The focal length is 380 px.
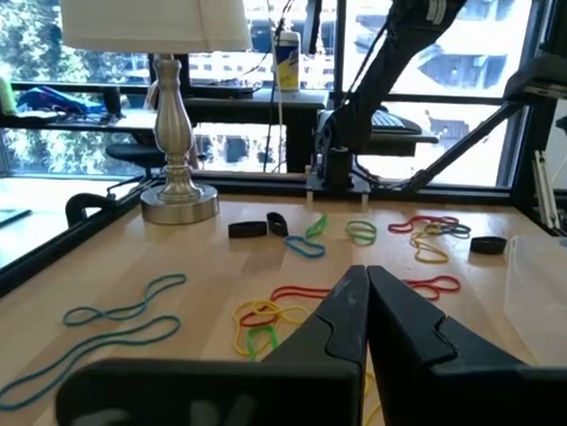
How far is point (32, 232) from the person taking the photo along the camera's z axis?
114.74 inches

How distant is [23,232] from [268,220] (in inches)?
116.05

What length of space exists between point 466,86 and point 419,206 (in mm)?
2278

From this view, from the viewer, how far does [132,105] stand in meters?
2.84

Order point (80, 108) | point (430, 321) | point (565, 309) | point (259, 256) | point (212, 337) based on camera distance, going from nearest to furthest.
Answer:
point (430, 321)
point (212, 337)
point (565, 309)
point (259, 256)
point (80, 108)

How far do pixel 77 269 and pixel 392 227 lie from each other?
0.45m

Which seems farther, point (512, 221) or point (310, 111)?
point (310, 111)

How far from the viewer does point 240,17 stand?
55.3 cm

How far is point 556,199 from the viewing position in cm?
69.5

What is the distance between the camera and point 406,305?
7.7 cm

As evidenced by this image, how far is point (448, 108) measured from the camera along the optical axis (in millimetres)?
2433

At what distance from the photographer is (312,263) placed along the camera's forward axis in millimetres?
501

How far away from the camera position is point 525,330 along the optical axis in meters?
0.36

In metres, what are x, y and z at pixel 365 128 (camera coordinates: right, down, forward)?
(0.146, -0.149, 0.664)

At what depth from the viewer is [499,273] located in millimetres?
467

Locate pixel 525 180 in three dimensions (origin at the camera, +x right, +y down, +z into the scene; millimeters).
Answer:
(461, -62, 686)

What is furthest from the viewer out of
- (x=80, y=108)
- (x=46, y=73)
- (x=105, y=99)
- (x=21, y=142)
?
(x=21, y=142)

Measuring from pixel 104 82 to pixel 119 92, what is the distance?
37.1 centimetres

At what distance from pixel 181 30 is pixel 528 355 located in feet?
1.84

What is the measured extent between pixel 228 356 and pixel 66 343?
149 mm

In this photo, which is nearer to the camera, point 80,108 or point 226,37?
point 226,37

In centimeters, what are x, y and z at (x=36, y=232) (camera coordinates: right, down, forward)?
(-177.0, 14.1, 291.6)

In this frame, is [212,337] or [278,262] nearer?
[212,337]
